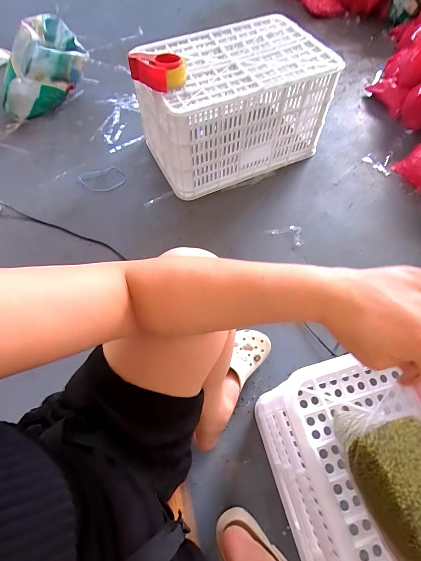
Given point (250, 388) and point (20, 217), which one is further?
point (20, 217)

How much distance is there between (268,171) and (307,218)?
25.4 centimetres

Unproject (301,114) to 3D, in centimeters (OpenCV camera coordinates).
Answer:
(30.3, -55.2, 97.8)

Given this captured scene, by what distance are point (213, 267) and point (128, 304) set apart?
0.094 meters

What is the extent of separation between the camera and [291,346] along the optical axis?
0.858 m

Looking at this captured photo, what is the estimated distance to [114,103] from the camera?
1.330m

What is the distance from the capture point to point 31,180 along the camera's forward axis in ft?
3.911

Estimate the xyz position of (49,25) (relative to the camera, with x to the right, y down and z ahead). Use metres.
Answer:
(-0.744, -1.182, 1.360)

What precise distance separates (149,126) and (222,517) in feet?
3.879

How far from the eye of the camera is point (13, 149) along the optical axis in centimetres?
121.1

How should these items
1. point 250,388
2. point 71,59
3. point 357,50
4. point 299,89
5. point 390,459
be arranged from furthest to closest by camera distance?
point 357,50 → point 71,59 → point 299,89 → point 250,388 → point 390,459

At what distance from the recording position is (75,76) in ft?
4.156

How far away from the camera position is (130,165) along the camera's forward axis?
1150mm

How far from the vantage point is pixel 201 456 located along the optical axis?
69.4 centimetres

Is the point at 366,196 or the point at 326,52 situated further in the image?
the point at 366,196

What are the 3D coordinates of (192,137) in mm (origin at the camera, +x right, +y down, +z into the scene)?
(-53, -423, 870)

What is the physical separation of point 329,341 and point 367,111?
108.7cm

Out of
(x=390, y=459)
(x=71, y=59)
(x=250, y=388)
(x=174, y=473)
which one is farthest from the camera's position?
(x=71, y=59)

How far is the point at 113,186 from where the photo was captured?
1.136 meters

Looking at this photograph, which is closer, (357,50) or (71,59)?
(71,59)

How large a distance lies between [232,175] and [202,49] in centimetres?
41.2

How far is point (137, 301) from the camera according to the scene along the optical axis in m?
0.300

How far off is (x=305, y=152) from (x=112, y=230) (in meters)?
0.823
